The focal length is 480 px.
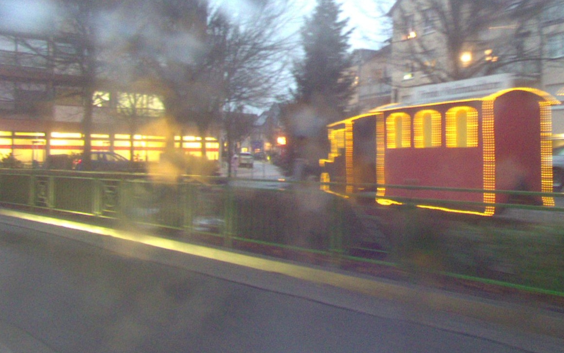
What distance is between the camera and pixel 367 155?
11.0m

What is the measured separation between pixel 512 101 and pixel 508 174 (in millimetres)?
1211

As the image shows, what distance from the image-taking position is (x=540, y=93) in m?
7.96

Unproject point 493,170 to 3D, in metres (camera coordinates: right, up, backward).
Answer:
(3.42, 0.08, -7.48)

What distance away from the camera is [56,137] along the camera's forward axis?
3566 cm

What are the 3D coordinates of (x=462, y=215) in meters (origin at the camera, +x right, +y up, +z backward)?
(3.55, -0.75, -9.19)

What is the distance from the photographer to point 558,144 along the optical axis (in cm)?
681

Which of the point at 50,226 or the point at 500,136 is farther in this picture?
the point at 50,226

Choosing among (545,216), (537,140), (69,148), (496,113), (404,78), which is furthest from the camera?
(69,148)

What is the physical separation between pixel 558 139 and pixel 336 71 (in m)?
11.4

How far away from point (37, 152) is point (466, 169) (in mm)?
28863

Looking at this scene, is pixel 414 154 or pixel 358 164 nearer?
pixel 414 154

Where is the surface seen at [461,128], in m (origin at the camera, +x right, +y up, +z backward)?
(3.11, 0.80, -8.02)

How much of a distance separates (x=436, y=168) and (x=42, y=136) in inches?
1293

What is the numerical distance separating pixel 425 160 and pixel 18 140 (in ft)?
107

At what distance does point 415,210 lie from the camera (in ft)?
34.5

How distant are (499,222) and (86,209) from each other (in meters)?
7.96

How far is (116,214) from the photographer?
10421 millimetres

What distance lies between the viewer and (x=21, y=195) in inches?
497

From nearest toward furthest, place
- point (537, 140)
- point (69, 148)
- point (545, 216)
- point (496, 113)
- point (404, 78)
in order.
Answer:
point (496, 113) → point (537, 140) → point (545, 216) → point (404, 78) → point (69, 148)

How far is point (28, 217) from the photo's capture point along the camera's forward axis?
11.2m

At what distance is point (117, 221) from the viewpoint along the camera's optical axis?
9.81 m
